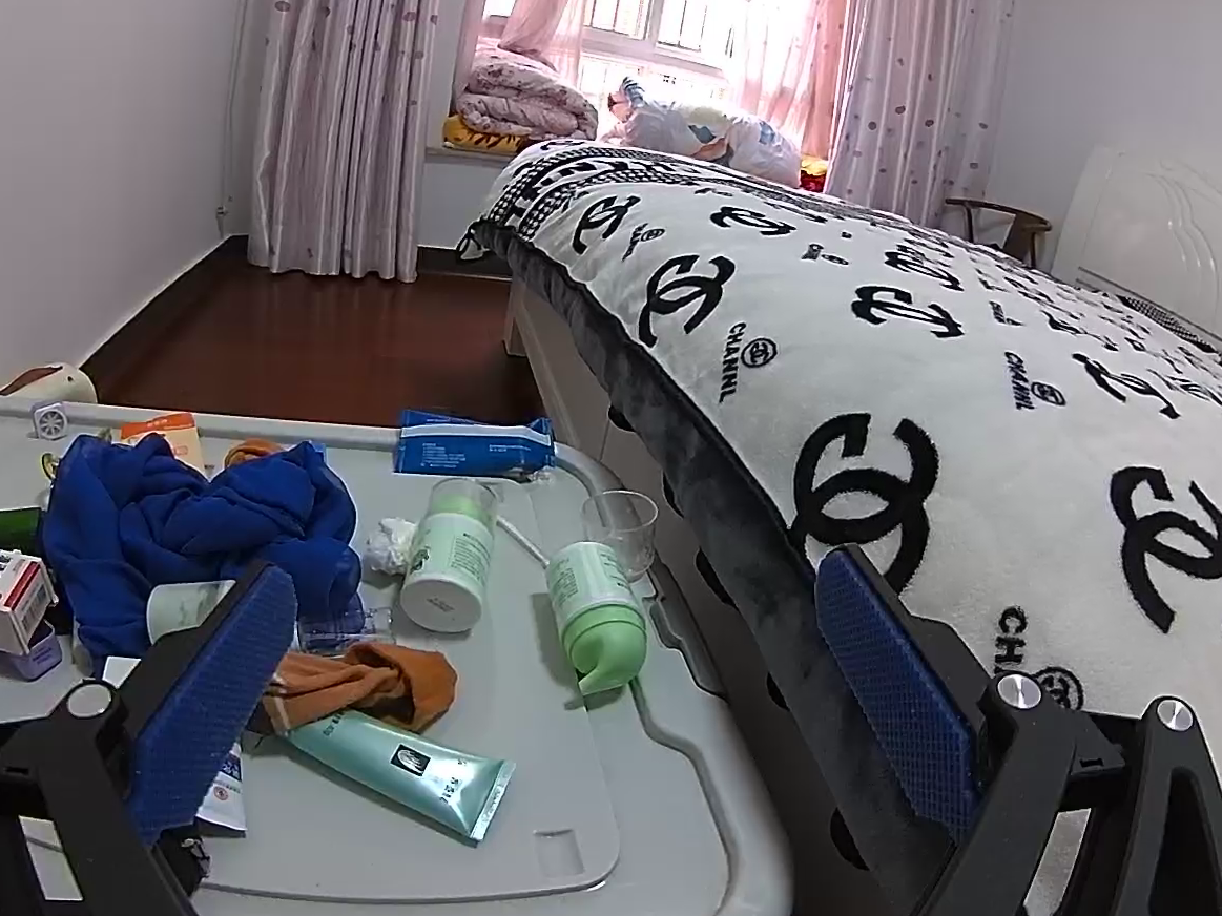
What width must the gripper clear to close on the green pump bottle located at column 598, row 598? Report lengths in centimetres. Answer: 4.6 centimetres
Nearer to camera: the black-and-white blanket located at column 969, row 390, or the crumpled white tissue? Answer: the black-and-white blanket
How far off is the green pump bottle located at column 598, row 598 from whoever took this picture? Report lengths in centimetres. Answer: 32.8 centimetres
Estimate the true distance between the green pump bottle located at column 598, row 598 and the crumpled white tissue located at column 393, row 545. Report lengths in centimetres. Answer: 13.0 centimetres
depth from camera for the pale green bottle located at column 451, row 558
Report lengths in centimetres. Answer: 34.1 centimetres
